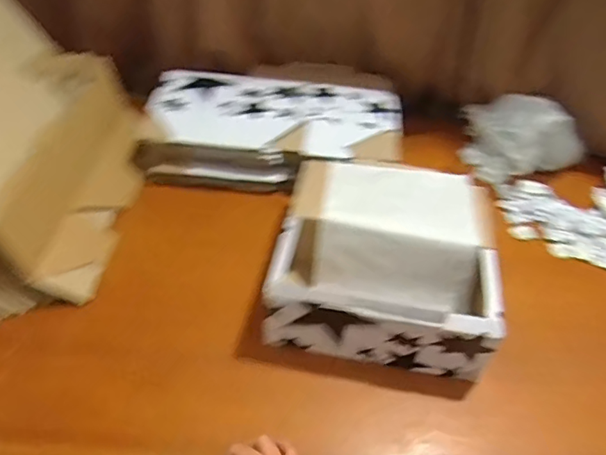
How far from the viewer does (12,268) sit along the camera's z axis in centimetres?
64.6

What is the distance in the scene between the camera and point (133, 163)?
0.878m

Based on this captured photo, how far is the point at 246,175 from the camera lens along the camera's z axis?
878 mm

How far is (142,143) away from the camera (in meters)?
0.870

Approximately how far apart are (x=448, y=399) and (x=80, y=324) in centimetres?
48.5

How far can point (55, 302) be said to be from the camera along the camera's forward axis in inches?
27.48

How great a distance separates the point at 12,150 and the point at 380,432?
0.601 meters

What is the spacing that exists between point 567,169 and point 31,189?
0.960 m

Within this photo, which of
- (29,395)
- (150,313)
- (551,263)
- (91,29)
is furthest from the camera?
(91,29)

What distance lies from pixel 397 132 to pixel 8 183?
0.608 metres

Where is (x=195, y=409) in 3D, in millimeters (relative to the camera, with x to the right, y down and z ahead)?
(-128, 217, 604)

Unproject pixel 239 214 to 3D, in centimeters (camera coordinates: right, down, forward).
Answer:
(-10.5, -2.2, 84.8)

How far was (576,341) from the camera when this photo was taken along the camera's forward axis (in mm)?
695

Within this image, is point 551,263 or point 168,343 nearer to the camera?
point 168,343

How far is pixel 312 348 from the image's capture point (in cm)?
67.0

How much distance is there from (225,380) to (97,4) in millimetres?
808

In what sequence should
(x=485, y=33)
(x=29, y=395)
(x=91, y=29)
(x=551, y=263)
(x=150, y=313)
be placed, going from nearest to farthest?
(x=29, y=395)
(x=150, y=313)
(x=551, y=263)
(x=91, y=29)
(x=485, y=33)

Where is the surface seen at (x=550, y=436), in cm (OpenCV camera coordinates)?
(30.3, 25.6, 62.1)

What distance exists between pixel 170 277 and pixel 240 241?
124 mm

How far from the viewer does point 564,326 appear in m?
0.712

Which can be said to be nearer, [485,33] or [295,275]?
[295,275]

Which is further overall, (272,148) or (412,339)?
(272,148)

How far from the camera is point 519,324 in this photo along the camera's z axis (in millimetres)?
710
